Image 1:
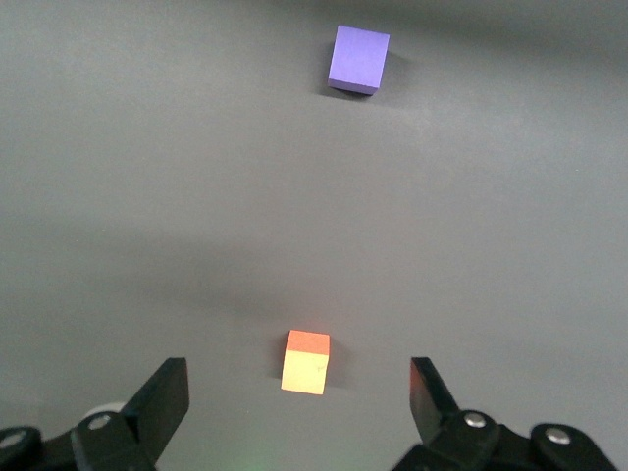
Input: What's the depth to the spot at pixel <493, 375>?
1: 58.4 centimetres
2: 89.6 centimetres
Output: 1
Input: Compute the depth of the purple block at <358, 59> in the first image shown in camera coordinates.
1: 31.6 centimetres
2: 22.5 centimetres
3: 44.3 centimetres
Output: 3
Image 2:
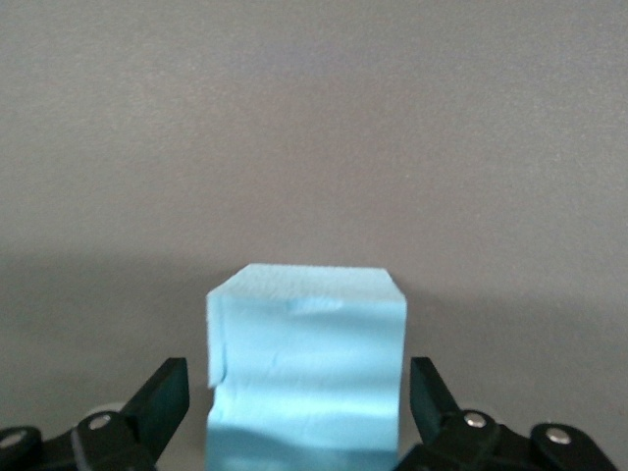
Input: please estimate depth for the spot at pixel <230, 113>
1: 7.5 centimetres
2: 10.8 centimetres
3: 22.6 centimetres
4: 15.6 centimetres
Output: 4
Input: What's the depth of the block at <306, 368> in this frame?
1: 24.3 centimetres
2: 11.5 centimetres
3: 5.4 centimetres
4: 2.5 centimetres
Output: 2
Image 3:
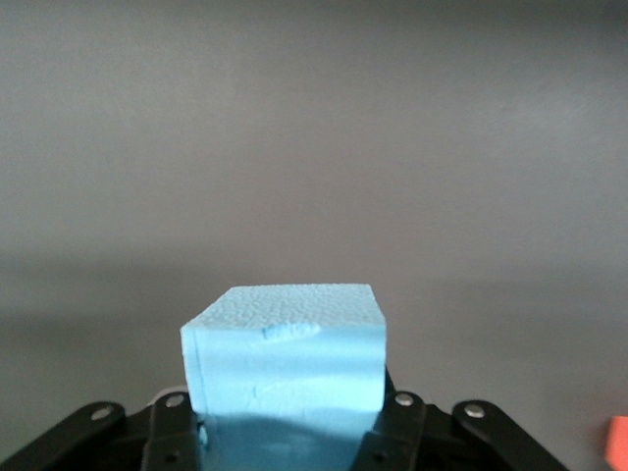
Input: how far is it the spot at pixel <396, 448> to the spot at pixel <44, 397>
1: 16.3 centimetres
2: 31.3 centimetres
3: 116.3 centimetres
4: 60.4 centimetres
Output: 4
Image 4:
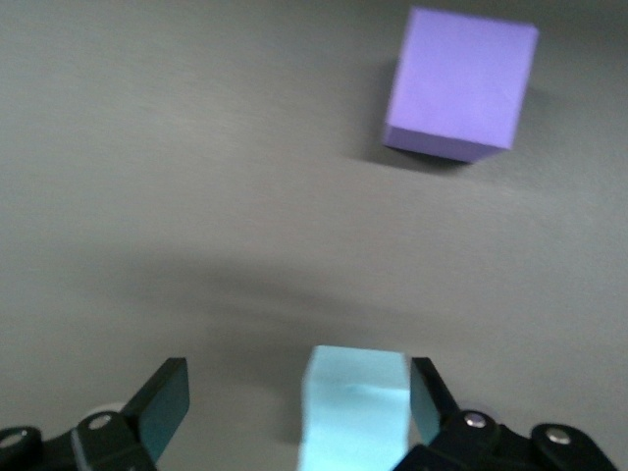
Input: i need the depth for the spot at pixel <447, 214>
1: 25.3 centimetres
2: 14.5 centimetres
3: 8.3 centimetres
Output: 1
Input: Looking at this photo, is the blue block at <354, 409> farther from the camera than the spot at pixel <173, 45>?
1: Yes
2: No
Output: 2
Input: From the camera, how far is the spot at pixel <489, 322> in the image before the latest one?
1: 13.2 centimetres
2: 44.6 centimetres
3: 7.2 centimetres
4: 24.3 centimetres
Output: 2
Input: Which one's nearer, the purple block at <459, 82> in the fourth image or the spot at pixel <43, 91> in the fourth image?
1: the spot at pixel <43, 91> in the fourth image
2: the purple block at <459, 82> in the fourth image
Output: 2
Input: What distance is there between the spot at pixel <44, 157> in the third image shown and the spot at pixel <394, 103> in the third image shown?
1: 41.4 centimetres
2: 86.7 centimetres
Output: 1
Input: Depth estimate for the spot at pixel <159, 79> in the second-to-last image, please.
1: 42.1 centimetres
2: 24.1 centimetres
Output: 1
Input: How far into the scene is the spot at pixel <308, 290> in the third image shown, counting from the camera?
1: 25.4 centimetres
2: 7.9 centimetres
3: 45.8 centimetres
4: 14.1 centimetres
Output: 4
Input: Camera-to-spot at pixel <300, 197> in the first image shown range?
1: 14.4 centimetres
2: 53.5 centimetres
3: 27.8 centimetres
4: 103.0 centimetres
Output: 2
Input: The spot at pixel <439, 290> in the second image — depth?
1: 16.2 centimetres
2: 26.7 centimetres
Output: 1
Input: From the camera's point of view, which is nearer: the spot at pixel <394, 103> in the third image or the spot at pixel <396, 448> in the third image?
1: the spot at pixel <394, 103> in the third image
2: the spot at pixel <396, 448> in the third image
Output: 2
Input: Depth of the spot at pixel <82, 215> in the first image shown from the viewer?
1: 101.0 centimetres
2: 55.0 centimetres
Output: 2
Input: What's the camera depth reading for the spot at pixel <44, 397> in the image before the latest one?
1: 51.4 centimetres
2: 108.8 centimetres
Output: 1
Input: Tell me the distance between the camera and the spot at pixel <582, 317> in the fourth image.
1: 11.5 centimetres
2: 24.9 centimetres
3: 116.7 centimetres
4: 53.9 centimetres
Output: 2
